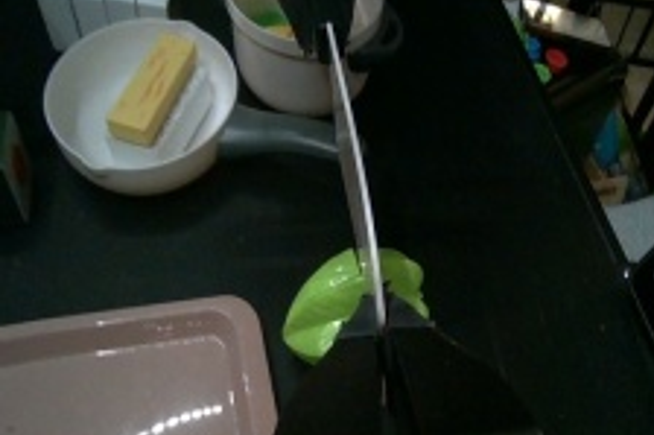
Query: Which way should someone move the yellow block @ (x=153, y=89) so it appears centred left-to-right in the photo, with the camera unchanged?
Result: right
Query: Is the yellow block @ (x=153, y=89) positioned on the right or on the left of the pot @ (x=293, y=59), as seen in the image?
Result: left
